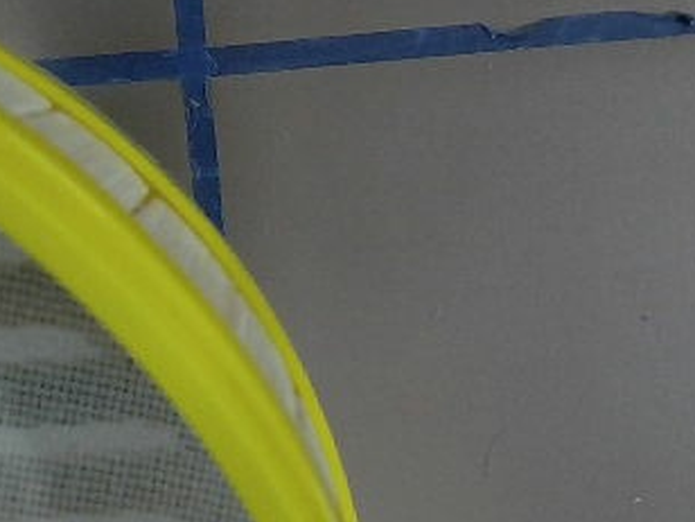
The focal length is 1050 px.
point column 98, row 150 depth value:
12 centimeters
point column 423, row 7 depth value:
38 centimeters
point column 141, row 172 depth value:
13 centimeters
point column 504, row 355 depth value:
40 centimeters
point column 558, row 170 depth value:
39 centimeters
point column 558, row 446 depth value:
41 centimeters
